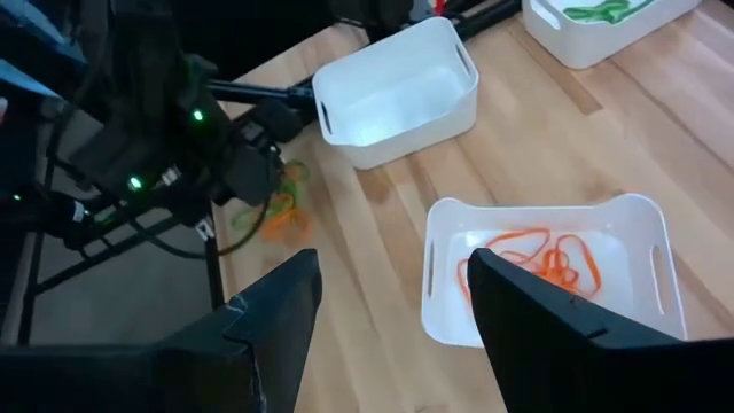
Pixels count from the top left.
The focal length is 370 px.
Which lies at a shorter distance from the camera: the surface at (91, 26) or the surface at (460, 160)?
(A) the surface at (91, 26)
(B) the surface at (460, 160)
A
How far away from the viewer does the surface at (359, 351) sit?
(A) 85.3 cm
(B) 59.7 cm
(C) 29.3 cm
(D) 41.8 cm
D
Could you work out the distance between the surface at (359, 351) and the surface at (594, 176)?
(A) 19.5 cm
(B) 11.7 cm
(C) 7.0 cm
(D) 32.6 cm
D
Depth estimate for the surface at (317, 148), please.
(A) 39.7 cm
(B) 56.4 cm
B
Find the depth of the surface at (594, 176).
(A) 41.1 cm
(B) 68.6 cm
A
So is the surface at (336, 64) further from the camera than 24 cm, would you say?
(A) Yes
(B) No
A
